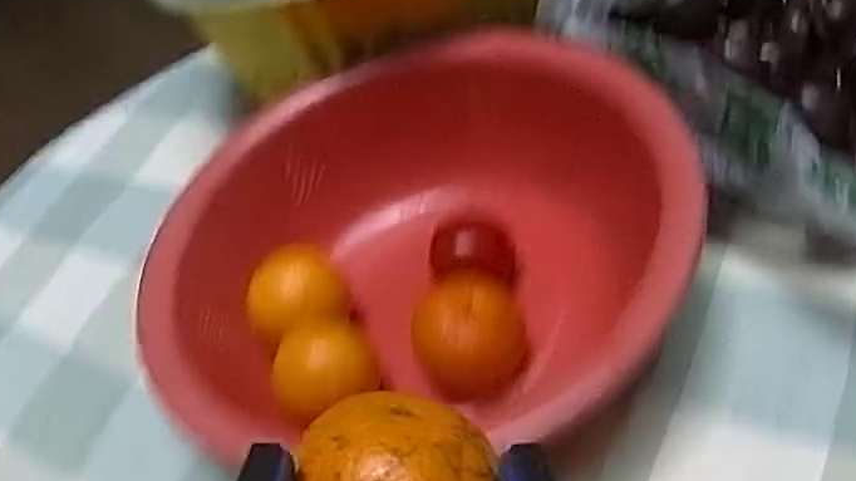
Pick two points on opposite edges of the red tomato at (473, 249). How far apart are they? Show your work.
Physical size ≈ 3.1 cm
Edges: (431, 245), (516, 254)
Apparent size = √((516 - 431)² + (254 - 245)²) = 85 px
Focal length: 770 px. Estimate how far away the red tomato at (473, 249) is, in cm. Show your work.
Distance from the camera = focal length · physical size / apparent size = 770 · 3.1 / 85 = 28.1 cm
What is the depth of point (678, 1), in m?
0.306
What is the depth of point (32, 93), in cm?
185.5
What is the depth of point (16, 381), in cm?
34.7
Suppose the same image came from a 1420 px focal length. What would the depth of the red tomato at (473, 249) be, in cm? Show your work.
Distance from the camera = focal length · physical size / apparent size = 1420 · 3.1 / 85 = 51.8 cm
